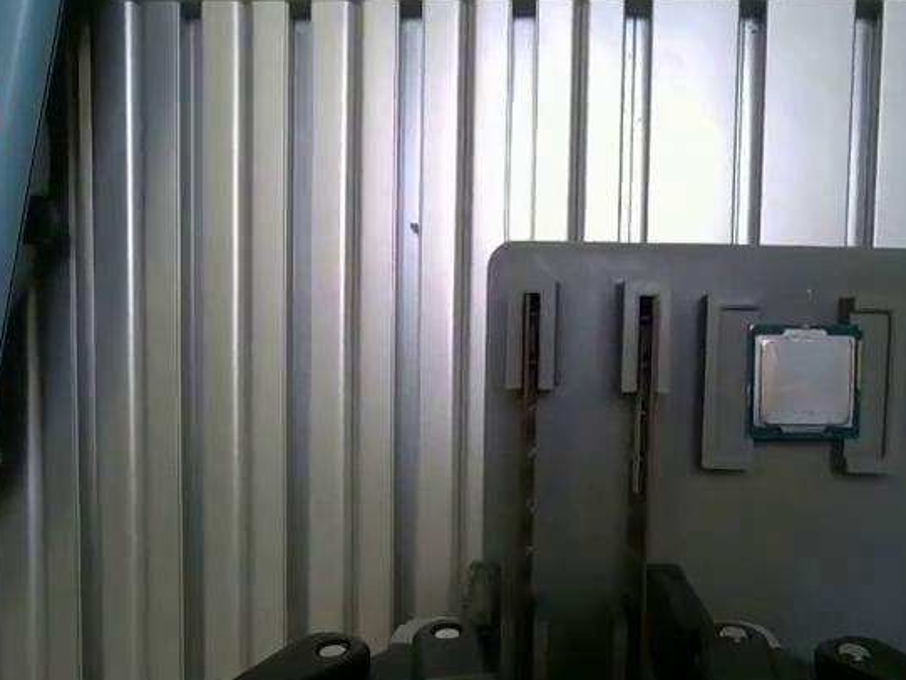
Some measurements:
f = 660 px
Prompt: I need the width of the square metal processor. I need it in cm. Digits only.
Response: 3.5

